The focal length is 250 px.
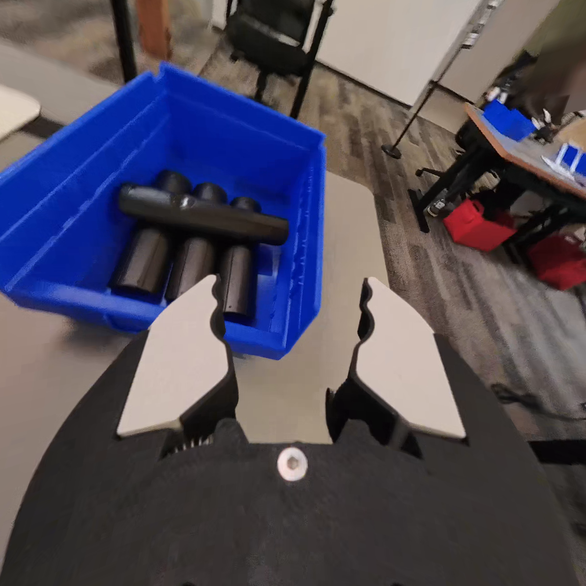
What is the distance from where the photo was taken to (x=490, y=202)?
2.099m

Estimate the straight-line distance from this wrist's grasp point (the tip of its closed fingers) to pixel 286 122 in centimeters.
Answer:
27.8

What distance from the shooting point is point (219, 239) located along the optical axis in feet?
0.931

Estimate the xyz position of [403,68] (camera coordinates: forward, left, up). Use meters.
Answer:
(3.389, -1.521, 3.098)

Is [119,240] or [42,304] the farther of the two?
[119,240]

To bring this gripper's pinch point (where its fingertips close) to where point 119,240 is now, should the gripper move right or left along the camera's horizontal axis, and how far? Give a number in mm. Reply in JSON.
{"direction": "left", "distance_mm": 186}

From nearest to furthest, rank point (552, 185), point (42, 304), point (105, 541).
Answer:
1. point (105, 541)
2. point (42, 304)
3. point (552, 185)

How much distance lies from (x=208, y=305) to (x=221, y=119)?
329mm

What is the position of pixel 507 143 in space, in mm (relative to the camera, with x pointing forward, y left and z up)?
(1518, -1324, 923)

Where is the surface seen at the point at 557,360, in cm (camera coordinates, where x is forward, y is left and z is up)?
(170.5, -183.2, -46.7)

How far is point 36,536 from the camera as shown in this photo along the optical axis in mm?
43

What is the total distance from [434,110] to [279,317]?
17.860 feet

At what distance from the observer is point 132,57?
1485 millimetres

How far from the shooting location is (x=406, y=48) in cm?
321.3

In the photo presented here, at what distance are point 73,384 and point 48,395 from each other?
0.015 meters

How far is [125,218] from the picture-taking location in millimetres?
271

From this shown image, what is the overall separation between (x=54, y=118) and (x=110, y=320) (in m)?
0.336

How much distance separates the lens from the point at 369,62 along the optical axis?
3362 mm

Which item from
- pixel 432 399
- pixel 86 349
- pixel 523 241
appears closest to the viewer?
pixel 432 399

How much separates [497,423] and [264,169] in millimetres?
390

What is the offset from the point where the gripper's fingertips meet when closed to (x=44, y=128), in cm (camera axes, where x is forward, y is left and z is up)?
(16.6, 31.3, 19.9)

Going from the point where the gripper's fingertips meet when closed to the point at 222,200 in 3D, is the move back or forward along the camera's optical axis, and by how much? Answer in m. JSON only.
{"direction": "forward", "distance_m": 0.173}

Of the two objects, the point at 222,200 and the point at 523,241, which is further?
the point at 523,241

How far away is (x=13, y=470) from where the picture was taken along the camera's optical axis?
0.515 ft

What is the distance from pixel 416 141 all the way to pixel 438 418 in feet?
13.297

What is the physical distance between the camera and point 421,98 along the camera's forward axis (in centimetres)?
395.6

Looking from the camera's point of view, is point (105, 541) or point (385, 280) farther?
point (385, 280)
